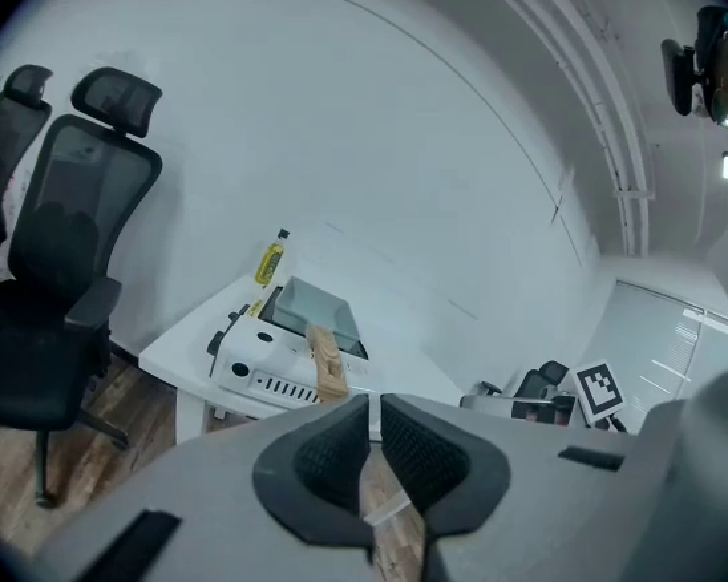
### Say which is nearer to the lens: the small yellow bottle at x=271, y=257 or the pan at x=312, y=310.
the pan

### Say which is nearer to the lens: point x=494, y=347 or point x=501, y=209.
point x=501, y=209

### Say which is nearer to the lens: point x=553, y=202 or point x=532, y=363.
point x=553, y=202

